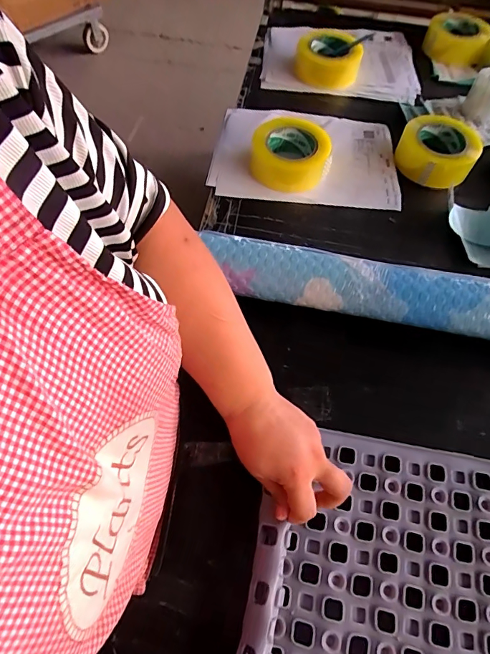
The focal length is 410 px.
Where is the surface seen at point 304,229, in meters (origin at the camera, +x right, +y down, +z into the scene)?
(0.088, -0.146, 0.612)

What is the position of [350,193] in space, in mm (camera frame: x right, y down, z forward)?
(167, -212, 650)

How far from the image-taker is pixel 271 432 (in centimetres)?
37.9

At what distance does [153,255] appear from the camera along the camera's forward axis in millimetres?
347

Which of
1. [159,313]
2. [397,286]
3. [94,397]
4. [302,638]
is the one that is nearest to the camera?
[94,397]

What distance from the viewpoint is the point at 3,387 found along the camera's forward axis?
0.181 meters

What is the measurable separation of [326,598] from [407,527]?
0.109 metres

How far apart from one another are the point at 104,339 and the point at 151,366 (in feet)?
0.132

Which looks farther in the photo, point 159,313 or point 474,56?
point 474,56

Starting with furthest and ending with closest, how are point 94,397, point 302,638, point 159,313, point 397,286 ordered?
point 397,286
point 302,638
point 159,313
point 94,397

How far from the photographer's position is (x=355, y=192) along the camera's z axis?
0.653 meters

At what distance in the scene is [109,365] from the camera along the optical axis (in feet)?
0.751

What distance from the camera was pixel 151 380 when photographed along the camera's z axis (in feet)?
0.847

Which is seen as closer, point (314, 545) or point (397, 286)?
point (314, 545)

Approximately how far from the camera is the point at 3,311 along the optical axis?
183 mm

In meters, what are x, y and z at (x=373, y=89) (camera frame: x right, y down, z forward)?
(0.251, -0.466, 0.804)

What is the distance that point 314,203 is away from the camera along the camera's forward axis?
645mm

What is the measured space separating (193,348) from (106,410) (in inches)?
5.96

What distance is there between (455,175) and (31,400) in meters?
0.700

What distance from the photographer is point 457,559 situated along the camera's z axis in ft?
1.341

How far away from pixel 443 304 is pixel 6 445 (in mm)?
465

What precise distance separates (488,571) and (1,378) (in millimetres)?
468
